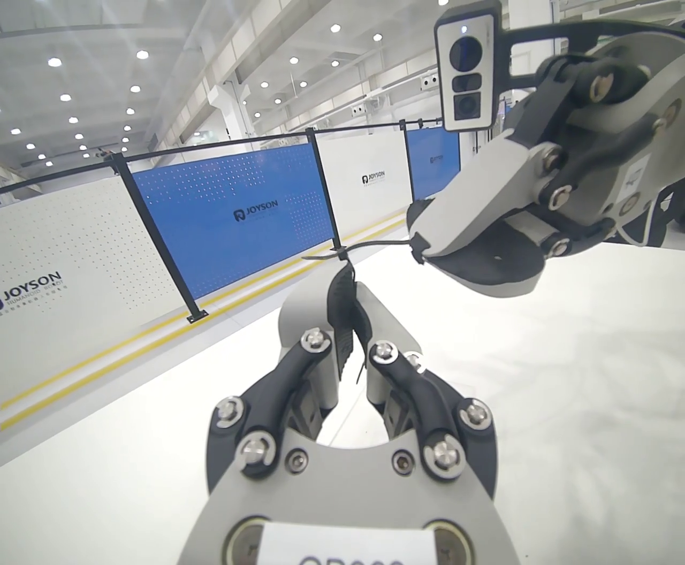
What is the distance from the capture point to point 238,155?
1.969 meters

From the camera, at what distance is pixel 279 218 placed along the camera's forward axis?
2291 mm

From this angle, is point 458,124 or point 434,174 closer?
point 458,124

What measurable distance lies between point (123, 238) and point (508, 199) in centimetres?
215.8

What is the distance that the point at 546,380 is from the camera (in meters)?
0.241

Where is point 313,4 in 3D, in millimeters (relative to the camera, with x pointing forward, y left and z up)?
(3794, 562, 4456)

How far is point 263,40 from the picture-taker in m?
4.039

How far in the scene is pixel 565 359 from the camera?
0.841 ft

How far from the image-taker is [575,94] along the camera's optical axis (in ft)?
0.234

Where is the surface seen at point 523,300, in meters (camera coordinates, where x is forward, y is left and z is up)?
(0.360, -0.249, -0.026)

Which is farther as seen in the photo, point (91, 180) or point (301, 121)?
point (301, 121)

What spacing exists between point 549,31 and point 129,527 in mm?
450

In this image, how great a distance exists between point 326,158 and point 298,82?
149.01 inches

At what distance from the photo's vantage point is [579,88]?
0.228ft

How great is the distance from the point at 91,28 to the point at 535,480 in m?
5.503

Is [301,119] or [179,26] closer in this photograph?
[179,26]

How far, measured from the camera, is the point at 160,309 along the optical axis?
71.68 inches
